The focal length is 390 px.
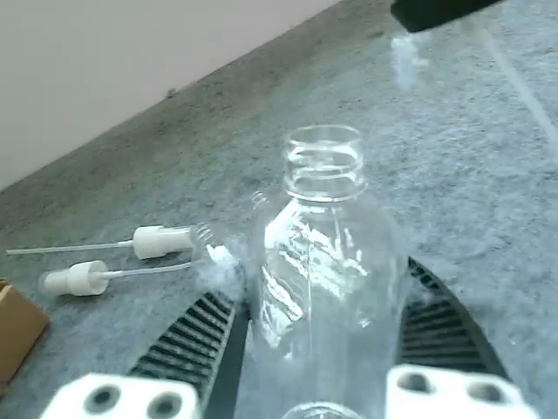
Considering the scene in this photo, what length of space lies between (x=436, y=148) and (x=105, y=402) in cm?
28.1

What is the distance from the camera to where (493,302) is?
0.670 ft

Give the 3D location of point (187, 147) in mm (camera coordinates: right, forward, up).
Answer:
(-89, 383, 60)

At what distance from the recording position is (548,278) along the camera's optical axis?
0.206 m

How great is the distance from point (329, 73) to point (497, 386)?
1.284 ft

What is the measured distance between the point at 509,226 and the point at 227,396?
0.207 metres

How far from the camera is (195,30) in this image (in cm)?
46.2

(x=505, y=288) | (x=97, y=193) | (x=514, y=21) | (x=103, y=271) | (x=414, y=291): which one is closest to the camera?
(x=414, y=291)

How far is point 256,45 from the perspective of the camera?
51.9 centimetres

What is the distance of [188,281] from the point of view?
0.261 metres

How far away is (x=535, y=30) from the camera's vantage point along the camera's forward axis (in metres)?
0.387

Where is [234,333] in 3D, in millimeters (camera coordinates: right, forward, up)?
(-12, 108, -34)

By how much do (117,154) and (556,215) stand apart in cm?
37.5

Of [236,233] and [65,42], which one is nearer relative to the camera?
[236,233]

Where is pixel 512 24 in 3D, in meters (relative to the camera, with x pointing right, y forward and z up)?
(0.243, 0.408, 0.191)

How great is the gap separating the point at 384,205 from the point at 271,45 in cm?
32.8

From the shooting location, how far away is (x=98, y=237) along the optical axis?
316 millimetres

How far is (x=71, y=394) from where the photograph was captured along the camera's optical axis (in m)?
0.074

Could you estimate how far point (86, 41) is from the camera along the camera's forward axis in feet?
1.301

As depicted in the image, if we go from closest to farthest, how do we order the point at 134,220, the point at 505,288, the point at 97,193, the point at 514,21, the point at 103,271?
the point at 505,288
the point at 103,271
the point at 134,220
the point at 97,193
the point at 514,21

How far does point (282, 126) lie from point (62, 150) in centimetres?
24.3

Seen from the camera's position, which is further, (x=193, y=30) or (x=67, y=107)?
(x=193, y=30)
